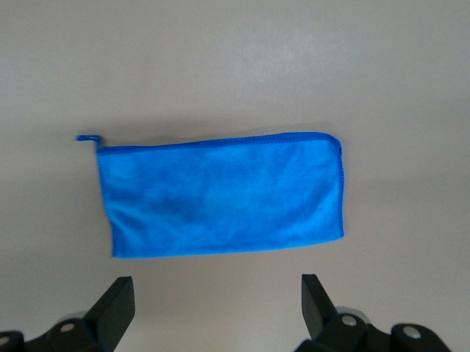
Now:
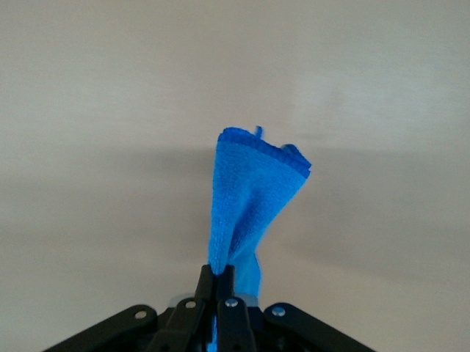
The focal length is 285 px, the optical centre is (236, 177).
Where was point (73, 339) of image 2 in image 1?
on the gripper
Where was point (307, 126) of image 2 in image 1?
[127, 99]
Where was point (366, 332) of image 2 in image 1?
[220, 286]
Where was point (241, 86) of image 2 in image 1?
[48, 58]
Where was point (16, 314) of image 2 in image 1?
out of view
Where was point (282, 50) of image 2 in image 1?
[84, 17]
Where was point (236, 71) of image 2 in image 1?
[37, 41]
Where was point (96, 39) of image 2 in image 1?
out of view
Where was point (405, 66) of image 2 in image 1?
[210, 32]
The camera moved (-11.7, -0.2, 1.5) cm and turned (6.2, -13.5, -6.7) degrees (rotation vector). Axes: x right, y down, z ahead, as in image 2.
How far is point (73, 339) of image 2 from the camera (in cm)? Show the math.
Match in image 1: it moves with the camera, so can't triangulate
Estimated depth: about 9.5 cm
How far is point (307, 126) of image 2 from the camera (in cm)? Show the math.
Match in image 1: (127, 99)
Lens distortion: small
With the camera's turn undone = (127, 99) rotated by (-6.2, 13.5, 6.7) degrees = (208, 127)
Disparity in x = 208 - 307 = -99 px
Pixels from centre = 208 - 236 = -28 px
Depth = (focal length * move right - pixels from centre * move ahead) / disparity = (285 * (-11.7) - (-28) * 1.5) / (-99) = (-3334.5 - (-42)) / (-99) = -3292.5 / (-99) = 33.3 cm
